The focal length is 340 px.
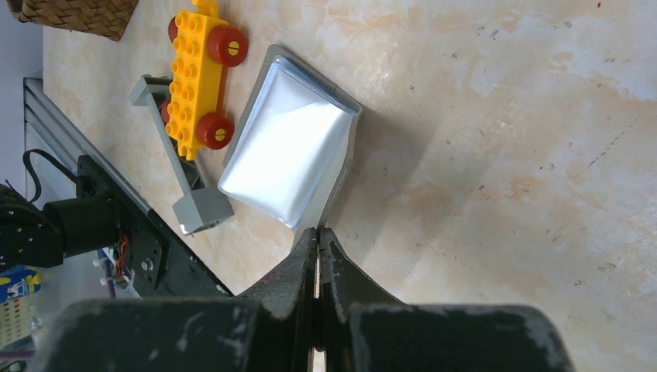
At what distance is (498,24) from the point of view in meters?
0.155

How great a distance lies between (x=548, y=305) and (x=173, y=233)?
33.1 cm

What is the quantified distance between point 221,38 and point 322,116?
0.347 feet

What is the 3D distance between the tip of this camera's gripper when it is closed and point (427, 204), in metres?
0.073

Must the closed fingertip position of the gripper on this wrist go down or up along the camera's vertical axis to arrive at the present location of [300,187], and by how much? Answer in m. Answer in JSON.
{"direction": "up", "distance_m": 0.021}

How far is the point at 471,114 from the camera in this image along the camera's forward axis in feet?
0.552

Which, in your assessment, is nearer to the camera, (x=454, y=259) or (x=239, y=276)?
(x=454, y=259)

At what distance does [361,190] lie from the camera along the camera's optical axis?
8.33 inches

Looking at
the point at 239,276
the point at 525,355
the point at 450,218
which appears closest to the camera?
the point at 525,355

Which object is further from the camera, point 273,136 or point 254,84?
point 254,84

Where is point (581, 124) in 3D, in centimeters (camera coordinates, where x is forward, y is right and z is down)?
(14.4, 11.0, -2.8)

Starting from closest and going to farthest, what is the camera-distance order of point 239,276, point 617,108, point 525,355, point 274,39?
point 525,355
point 617,108
point 274,39
point 239,276

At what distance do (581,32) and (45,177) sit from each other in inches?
26.89

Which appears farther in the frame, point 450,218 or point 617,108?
point 450,218

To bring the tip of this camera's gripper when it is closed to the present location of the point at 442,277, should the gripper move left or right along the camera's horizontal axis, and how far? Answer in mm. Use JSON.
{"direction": "right", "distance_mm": 69}

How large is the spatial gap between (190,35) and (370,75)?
13.6 centimetres

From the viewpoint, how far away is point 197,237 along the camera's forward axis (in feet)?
1.065

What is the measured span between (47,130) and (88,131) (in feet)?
0.456

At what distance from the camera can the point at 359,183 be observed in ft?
0.695

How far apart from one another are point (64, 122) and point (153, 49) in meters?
0.254

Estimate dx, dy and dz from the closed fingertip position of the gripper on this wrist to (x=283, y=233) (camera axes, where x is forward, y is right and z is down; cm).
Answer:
(10.8, -3.0, 1.4)

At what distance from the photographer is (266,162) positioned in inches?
7.74

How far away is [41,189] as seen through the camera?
518mm

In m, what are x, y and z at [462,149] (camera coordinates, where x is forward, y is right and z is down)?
(0.173, 0.070, -0.020)

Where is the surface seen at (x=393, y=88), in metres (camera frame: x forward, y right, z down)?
(0.189, 0.036, -0.056)

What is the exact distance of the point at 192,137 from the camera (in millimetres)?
257

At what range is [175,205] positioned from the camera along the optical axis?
0.910 ft
